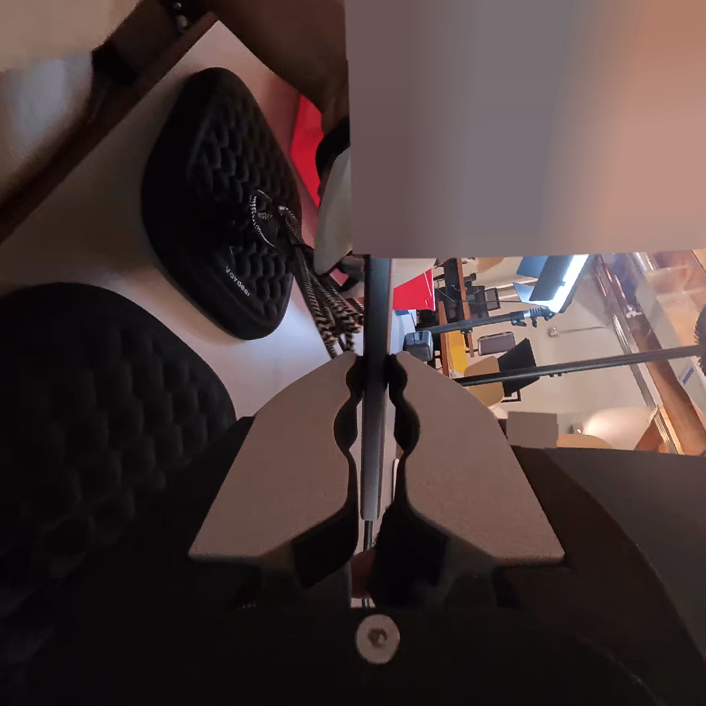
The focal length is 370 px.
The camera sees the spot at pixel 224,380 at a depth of 243 mm.
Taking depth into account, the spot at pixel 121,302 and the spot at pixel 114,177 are 69 mm apart.
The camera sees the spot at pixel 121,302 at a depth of 167 mm.
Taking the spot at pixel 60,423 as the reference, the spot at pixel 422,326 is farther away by 2663 mm.
